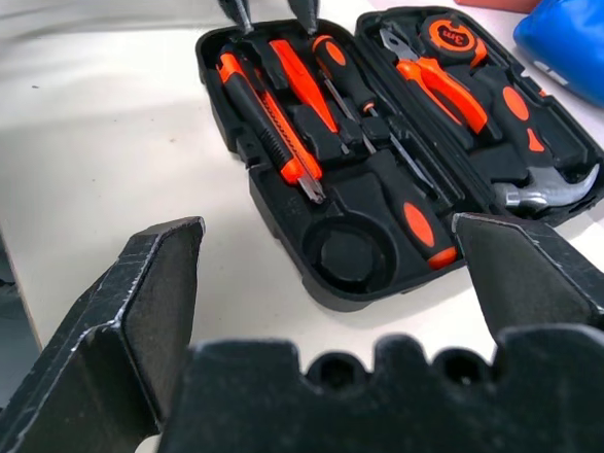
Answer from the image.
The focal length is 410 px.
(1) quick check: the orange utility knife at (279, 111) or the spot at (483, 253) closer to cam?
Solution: spot at (483, 253)
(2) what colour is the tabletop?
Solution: the tabletop is white.
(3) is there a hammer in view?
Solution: yes, there is
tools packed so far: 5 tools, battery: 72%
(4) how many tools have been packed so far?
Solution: 5 tools have been packed so far.
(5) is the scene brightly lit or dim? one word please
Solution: bright
